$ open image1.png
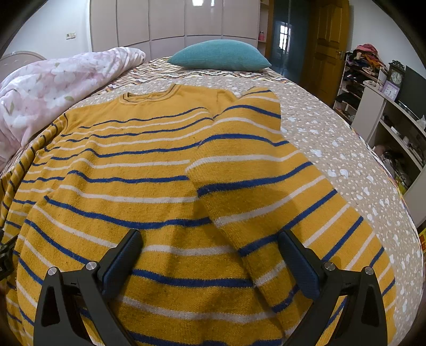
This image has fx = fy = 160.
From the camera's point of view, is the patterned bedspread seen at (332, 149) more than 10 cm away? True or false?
true
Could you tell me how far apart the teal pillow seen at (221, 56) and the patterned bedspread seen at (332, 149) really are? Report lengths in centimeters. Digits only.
57.0
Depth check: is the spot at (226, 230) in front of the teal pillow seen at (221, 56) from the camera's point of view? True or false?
true
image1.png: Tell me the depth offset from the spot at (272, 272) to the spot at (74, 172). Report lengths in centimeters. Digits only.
5.7
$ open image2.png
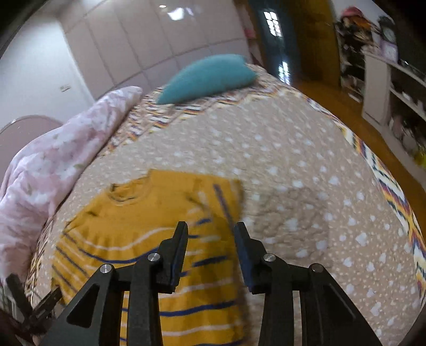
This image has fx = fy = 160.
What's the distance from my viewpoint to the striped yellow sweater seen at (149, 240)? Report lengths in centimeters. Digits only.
17.6
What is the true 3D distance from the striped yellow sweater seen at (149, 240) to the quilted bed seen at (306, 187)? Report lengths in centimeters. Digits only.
21.4
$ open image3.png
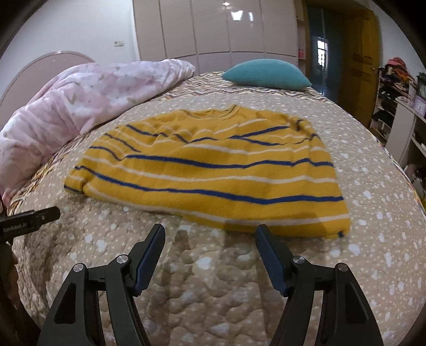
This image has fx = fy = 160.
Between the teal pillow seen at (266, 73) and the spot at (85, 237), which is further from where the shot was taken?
teal pillow seen at (266, 73)
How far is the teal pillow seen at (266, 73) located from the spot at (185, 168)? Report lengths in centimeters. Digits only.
69.1
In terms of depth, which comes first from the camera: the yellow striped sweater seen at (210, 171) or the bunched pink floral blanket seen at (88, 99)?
yellow striped sweater
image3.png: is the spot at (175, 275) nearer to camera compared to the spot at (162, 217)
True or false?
true
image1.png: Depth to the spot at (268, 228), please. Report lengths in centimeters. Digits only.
9.5
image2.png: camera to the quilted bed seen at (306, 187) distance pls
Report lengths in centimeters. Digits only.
19.6
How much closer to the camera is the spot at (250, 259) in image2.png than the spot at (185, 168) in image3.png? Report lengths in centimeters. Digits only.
8.8
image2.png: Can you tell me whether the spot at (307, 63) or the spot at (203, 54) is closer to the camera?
spot at (203, 54)
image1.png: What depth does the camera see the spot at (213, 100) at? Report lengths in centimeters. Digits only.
24.9
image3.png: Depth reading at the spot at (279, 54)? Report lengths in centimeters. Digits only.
139.0
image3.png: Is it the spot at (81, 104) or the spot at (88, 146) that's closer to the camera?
spot at (88, 146)
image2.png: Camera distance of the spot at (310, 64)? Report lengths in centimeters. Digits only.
172.9
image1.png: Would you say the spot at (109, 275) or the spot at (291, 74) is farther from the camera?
spot at (291, 74)
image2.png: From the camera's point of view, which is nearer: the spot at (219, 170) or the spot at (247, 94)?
spot at (219, 170)
